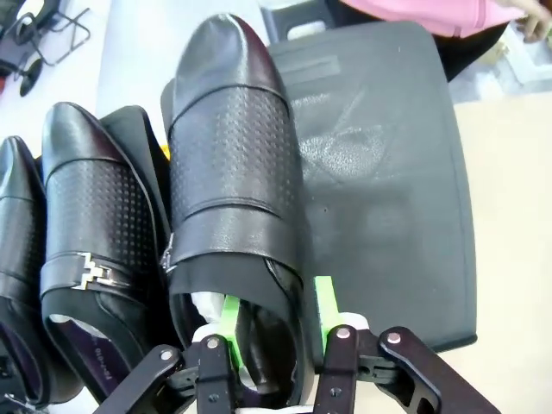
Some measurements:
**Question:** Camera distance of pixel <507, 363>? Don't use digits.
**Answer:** twenty-four centimetres

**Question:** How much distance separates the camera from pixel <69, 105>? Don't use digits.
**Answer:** twenty-one centimetres

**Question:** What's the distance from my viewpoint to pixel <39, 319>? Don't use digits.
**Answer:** twenty-one centimetres

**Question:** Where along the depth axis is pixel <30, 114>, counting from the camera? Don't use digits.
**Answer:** one hundred seventy-six centimetres

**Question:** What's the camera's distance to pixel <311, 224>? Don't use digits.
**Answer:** twenty-two centimetres

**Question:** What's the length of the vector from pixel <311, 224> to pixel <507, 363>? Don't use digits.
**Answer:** twenty-seven centimetres

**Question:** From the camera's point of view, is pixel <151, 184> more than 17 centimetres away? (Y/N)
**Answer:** Y

